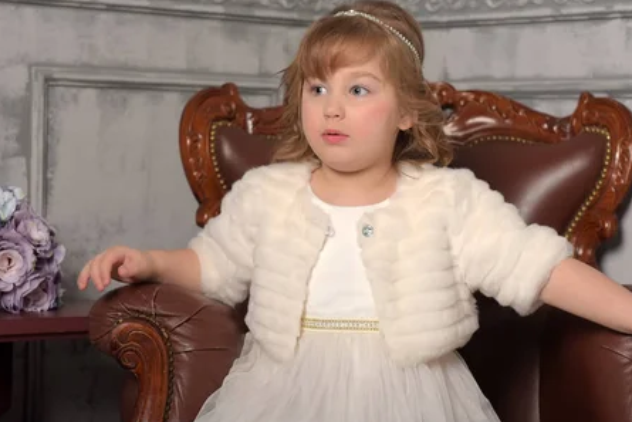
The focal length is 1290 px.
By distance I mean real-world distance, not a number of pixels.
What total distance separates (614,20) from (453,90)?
481 mm

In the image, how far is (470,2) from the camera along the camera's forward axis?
3.69m

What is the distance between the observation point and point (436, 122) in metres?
2.62

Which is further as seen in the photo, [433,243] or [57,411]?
[57,411]

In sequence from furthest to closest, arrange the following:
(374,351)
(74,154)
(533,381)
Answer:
1. (74,154)
2. (533,381)
3. (374,351)

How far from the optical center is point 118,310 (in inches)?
97.5

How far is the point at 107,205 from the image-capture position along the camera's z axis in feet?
11.8

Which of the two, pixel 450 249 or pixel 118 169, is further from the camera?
pixel 118 169

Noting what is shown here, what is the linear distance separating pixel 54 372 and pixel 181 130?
84 centimetres

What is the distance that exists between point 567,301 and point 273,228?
60 cm

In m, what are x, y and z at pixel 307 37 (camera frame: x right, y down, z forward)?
(-0.02, -0.34, 2.54)

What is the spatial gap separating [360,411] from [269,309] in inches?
11.8

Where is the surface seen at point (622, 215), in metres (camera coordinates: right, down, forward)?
(0.80, 0.01, 3.36)

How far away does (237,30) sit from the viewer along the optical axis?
3.79 meters

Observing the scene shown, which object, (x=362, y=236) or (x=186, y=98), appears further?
(x=186, y=98)

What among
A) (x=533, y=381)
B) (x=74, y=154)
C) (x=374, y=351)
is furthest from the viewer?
(x=74, y=154)

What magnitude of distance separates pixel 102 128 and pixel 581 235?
1.34 meters

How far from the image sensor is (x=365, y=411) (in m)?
2.37

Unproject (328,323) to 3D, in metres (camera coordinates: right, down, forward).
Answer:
(0.02, 0.22, 2.52)

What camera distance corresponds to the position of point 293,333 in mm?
2495

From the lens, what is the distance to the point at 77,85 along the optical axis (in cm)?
351

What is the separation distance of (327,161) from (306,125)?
0.27 ft

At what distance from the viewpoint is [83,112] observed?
352 centimetres
